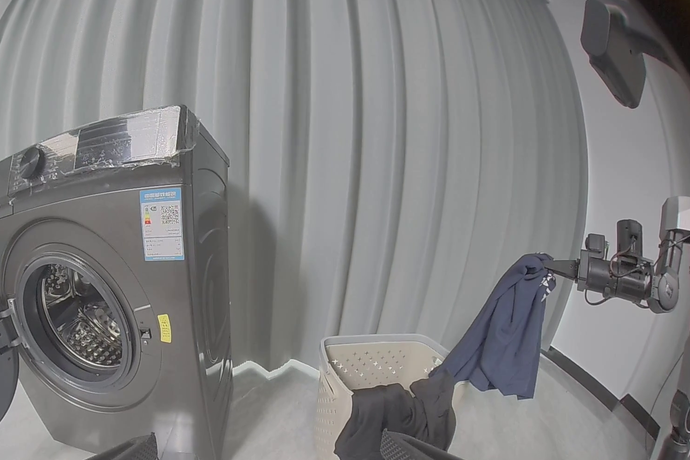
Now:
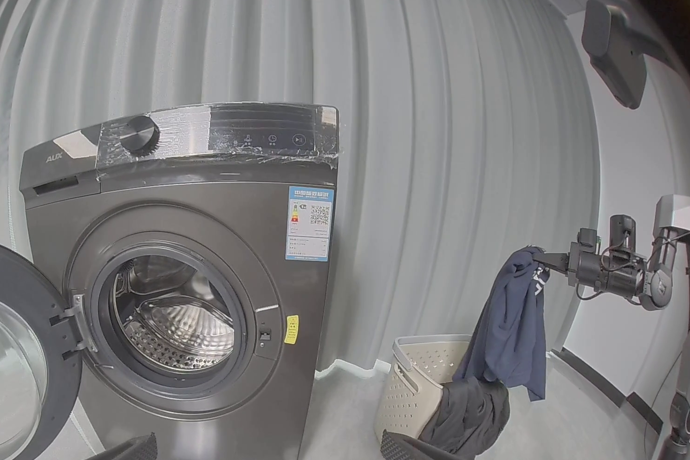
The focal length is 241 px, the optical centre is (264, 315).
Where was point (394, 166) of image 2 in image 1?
[335, 156]
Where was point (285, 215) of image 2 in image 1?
[139, 218]
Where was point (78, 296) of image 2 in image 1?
[11, 300]
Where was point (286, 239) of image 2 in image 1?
[143, 241]
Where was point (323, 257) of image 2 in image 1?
[178, 256]
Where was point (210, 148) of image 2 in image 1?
[76, 168]
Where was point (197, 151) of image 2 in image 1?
[68, 171]
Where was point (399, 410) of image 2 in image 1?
[325, 415]
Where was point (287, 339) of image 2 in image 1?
[163, 338]
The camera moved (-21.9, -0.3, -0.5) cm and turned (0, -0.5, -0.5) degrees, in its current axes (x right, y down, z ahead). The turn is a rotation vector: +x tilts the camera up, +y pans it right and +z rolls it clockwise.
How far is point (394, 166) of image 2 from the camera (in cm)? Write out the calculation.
Match in image 1: (335, 156)
Lens distortion: too large to triangulate
Depth by eye ≈ 73.0 cm
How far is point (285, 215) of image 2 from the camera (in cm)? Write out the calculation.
Match in image 1: (139, 218)
Lens distortion: too large to triangulate
Depth by eye ≈ 33.8 cm
